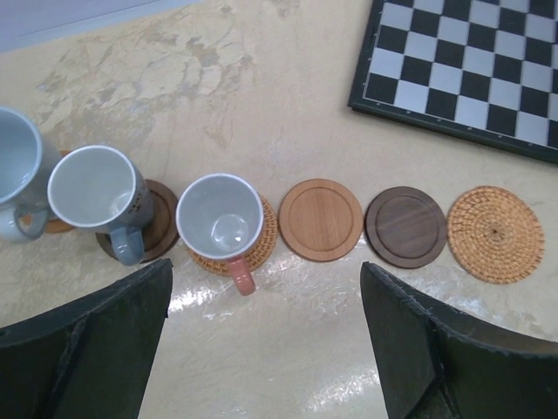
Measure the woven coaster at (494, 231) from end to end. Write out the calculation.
Actual size ≈ 10.8 cm
Edge pixels: (458, 199), (531, 272)
Size in the image = √((531 − 458)² + (272 − 199)²) = 103 px
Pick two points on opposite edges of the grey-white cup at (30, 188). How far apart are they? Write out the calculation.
Actual size ≈ 9.6 cm
Edge pixels: (30, 121), (30, 241)
Size in the image = 241 − 121 = 120 px
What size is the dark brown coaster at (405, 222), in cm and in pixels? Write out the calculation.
Actual size ≈ 8.8 cm
Edge pixels: (368, 208), (443, 246)
Size in the image = √((443 − 368)² + (246 − 208)²) = 84 px
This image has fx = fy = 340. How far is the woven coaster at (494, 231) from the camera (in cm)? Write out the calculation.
Depth = focal length × actual size ÷ size in the image = 340 × 10.8 ÷ 103 = 35.7 cm
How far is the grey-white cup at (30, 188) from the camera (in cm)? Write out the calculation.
Depth = focal length × actual size ÷ size in the image = 340 × 9.6 ÷ 120 = 27.2 cm
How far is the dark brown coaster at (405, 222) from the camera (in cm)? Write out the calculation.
Depth = focal length × actual size ÷ size in the image = 340 × 8.8 ÷ 84 = 35.6 cm
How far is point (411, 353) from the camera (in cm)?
9.1
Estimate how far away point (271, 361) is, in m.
0.33
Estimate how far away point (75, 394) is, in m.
0.08
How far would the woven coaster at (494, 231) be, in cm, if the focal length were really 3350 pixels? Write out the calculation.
Depth = focal length × actual size ÷ size in the image = 3350 × 10.8 ÷ 103 = 351.3 cm
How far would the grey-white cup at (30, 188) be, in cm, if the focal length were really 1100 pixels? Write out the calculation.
Depth = focal length × actual size ÷ size in the image = 1100 × 9.6 ÷ 120 = 88.0 cm
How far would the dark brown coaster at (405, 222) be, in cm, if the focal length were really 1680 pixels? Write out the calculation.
Depth = focal length × actual size ÷ size in the image = 1680 × 8.8 ÷ 84 = 176.0 cm
